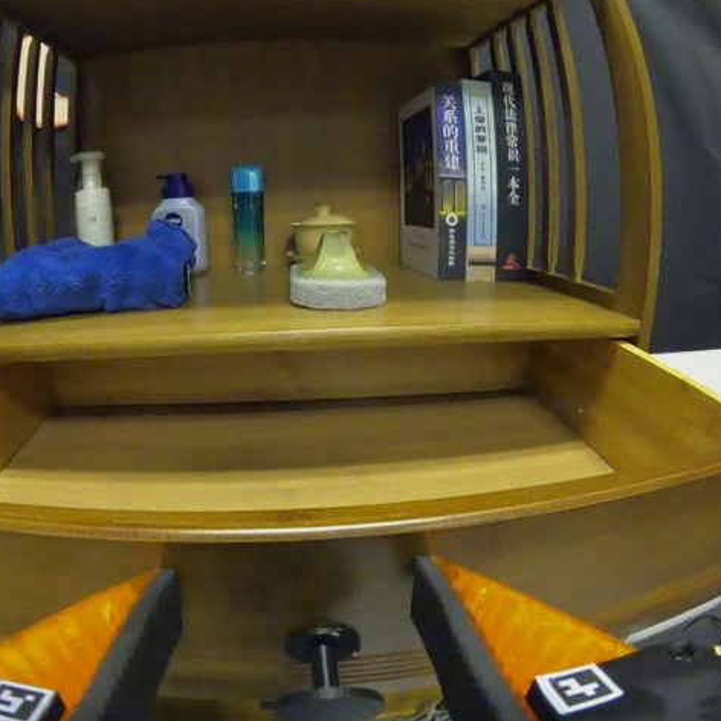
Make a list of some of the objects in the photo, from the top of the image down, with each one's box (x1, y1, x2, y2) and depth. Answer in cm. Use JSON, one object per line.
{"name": "book", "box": [480, 70, 530, 281], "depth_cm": 45.9}
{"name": "book", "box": [461, 79, 498, 281], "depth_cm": 42.2}
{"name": "book", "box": [399, 81, 467, 280], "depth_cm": 45.9}
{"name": "white bottle with dark cap", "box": [151, 173, 208, 275], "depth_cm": 54.7}

